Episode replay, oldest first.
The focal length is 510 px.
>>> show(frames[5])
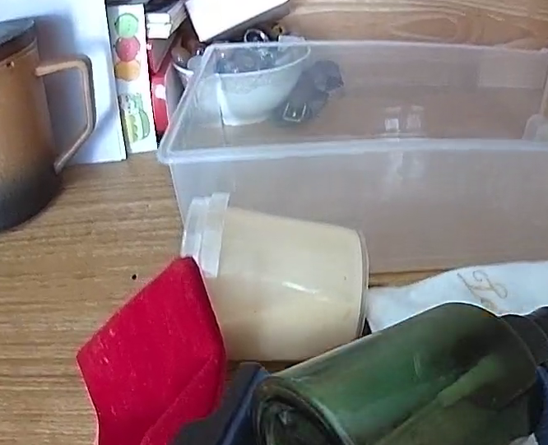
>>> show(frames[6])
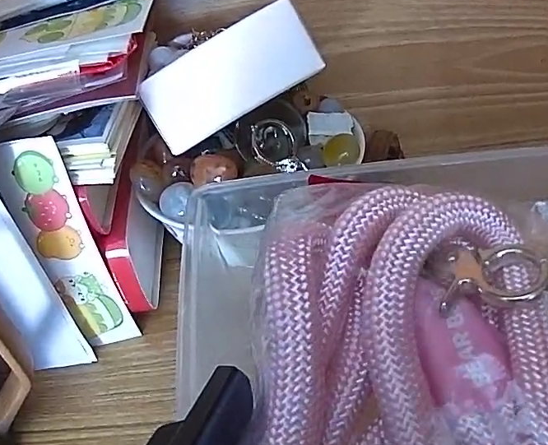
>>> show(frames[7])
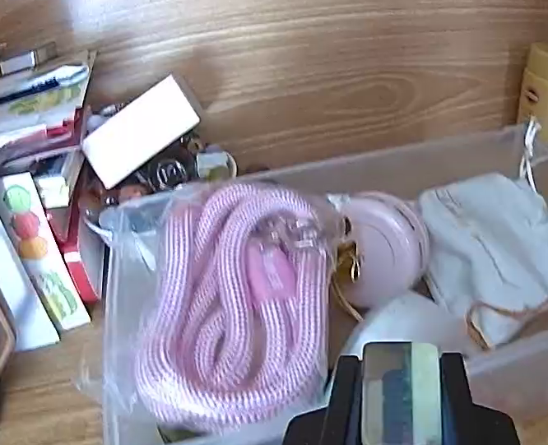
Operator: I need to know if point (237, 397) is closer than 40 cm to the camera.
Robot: yes
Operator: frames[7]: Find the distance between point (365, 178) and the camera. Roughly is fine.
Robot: Around 30 cm.
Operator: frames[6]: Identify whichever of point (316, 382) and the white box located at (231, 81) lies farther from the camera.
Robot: The white box located at (231, 81) is more distant.
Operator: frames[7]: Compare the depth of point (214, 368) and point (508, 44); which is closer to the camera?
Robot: It's point (214, 368).
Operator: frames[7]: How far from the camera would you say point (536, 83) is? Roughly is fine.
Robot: Maybe 37 cm.
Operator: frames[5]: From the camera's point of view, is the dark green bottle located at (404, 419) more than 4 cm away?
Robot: yes
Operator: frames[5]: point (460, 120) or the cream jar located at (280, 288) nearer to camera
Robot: Should be the cream jar located at (280, 288).
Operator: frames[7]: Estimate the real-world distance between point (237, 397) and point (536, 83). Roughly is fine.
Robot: roughly 36 cm
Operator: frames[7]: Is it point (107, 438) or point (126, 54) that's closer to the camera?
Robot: Point (107, 438) sits closer.
